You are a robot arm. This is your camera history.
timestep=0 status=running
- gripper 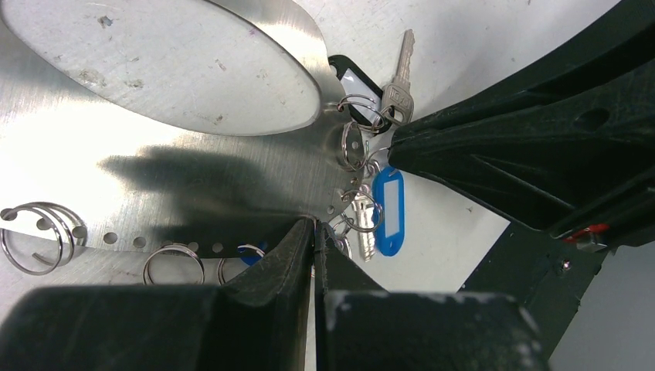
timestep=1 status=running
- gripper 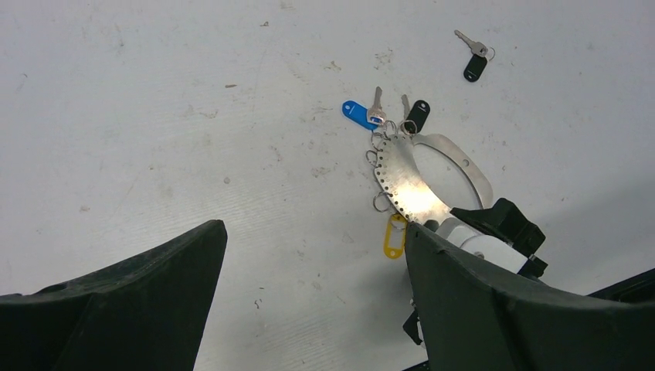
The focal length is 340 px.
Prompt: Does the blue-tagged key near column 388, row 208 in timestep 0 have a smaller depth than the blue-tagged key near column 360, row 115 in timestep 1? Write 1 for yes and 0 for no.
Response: 1

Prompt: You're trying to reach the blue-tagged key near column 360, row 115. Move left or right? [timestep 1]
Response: right

